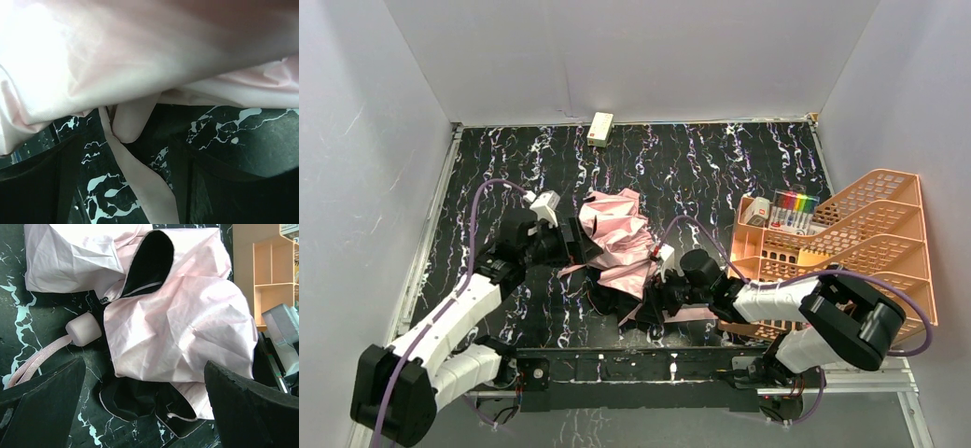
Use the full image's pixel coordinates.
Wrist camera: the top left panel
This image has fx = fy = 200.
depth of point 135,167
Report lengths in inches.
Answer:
It's roughly 6.5 in from the lens.
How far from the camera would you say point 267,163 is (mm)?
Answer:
Depth: 130 mm.
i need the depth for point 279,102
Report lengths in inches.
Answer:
4.8 in, roughly.
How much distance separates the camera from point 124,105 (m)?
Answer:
Somewhere near 0.144 m.
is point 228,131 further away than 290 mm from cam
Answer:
No.
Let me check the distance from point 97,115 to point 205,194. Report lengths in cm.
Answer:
Close to 13.5 cm.
